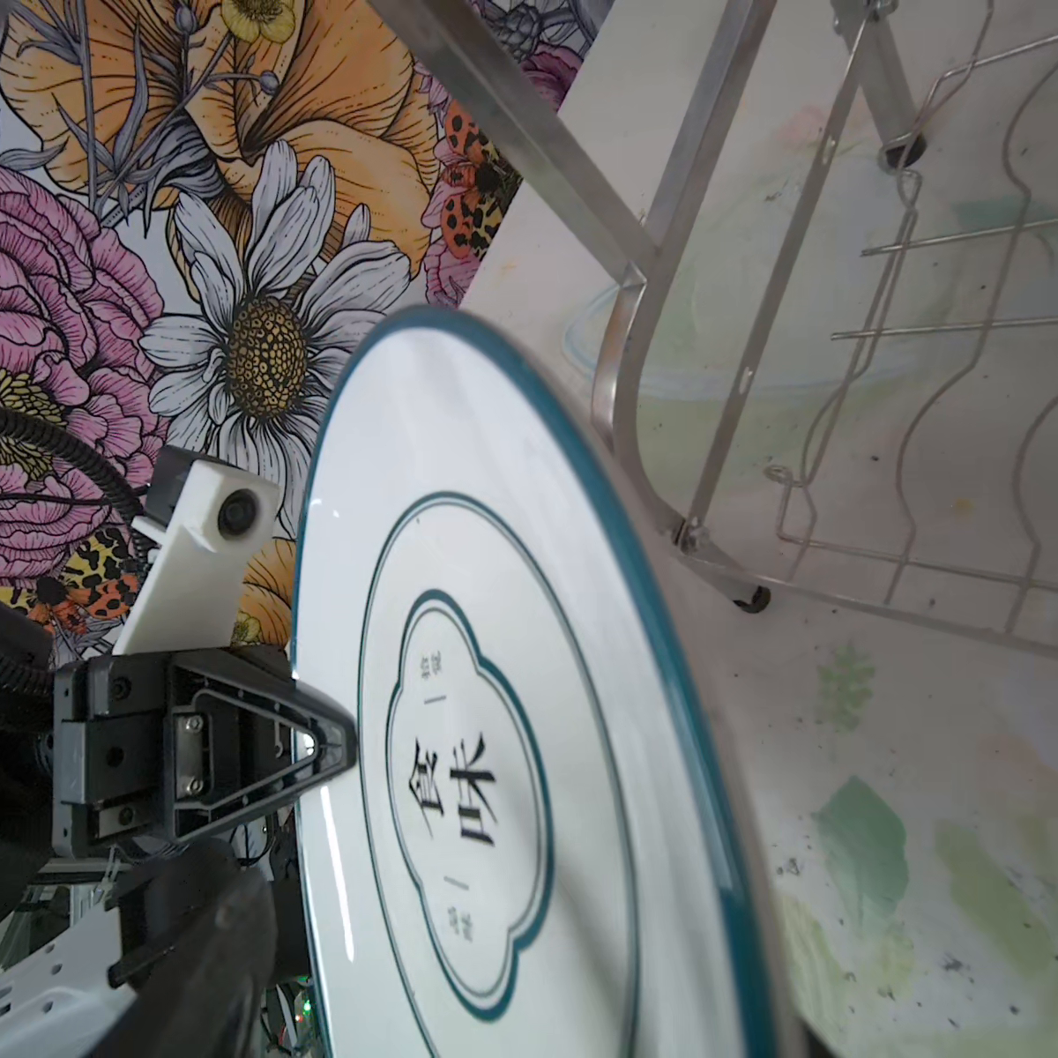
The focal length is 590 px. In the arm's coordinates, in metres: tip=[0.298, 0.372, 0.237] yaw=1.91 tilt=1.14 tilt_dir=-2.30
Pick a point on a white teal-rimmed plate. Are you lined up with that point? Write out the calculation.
White teal-rimmed plate: pixel (533, 872)
Spot straight below the gripper: (562, 888)
Gap right in the picture ≈ -0.010 m
Gap up in the picture ≈ 0.002 m
Picture right, in the arm's axes = (cos(yaw), sin(yaw)) = (cos(1.91), sin(1.91)) = (-0.333, 0.943)
Picture up, in the arm's axes = (-sin(yaw), cos(yaw)) = (-0.943, -0.333)
Move = gap right × picture right + gap up × picture up = -0.010 × (-0.333, 0.943) + 0.002 × (-0.943, -0.333) = (0.001, -0.010) m
Target = tip + move = (0.298, 0.372) + (0.001, -0.010) = (0.299, 0.362) m
Distance to move = √(0.001² + (-0.010)²) = 0.010 m
Lined up (within 0.02 m)? 0.010 < 0.02, so yes
